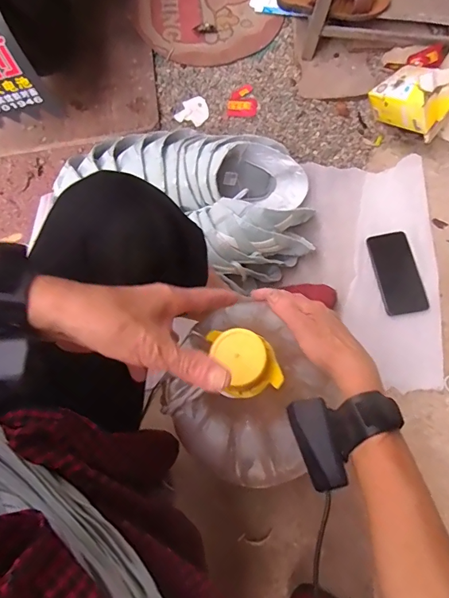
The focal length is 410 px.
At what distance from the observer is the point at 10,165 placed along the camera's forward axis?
0.878 m

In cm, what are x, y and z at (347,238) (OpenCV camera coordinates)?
(24.5, -12.3, 79.7)

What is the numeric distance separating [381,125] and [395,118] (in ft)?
0.261

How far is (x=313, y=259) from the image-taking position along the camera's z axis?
2.633 ft

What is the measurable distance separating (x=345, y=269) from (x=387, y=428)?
472 mm

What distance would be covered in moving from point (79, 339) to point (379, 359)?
0.586m

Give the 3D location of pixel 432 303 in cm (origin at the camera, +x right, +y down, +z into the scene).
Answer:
(36.8, 0.5, 72.1)

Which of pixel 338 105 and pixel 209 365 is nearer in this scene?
pixel 209 365

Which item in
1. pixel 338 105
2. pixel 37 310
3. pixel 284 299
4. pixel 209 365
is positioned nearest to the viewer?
pixel 37 310

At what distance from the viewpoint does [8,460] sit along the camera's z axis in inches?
13.39

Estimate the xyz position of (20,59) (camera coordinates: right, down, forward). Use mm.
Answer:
(-372, -437, 701)

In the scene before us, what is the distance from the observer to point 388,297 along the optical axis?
2.474 ft

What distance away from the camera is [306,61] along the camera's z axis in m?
0.913

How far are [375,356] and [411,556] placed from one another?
1.544ft

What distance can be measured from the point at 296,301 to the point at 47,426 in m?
0.264

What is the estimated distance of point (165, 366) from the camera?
28.9cm

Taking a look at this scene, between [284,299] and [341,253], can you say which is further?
[341,253]

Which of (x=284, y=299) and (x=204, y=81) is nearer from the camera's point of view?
(x=284, y=299)

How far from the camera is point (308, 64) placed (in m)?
0.913

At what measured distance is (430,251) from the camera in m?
0.751

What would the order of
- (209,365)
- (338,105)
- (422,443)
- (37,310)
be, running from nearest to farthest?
(37,310) → (209,365) → (422,443) → (338,105)

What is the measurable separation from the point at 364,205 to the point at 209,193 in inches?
12.56

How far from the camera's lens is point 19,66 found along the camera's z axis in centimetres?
70.5
